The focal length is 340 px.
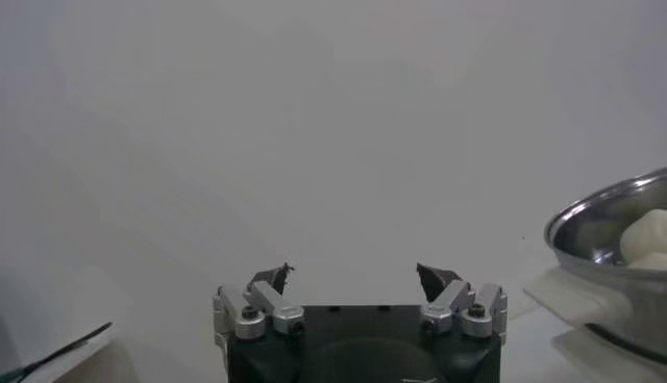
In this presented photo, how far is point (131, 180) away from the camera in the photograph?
0.598 meters

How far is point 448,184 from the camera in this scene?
0.618 metres

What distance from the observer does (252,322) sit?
15.1 centimetres

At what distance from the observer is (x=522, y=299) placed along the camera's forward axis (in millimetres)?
632

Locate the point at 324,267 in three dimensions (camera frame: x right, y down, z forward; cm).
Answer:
(-1.9, 13.6, 62.1)

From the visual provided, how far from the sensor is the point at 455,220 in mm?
624

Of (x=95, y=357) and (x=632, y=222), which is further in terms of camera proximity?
(x=95, y=357)

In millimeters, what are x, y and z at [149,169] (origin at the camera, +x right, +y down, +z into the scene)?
(-325, -42, 598)

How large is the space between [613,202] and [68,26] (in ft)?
2.792

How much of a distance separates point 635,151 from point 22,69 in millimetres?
1097

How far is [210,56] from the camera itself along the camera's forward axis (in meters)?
0.587

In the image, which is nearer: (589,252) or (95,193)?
(589,252)

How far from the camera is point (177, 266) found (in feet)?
2.007

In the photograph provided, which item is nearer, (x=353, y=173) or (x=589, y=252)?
(x=589, y=252)

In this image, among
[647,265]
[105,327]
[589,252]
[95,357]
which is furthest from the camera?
[95,357]

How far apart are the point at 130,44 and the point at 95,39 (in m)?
0.060

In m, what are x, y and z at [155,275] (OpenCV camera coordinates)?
(-0.322, 0.148, 0.612)

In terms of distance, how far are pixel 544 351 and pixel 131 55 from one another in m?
0.822

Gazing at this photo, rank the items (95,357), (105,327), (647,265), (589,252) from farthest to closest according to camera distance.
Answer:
(95,357), (105,327), (589,252), (647,265)

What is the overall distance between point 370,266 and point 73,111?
58.7cm

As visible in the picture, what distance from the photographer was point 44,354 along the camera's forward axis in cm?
62.1

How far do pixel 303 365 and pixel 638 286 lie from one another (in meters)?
0.259

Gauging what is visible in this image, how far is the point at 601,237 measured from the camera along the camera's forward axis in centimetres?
38.7
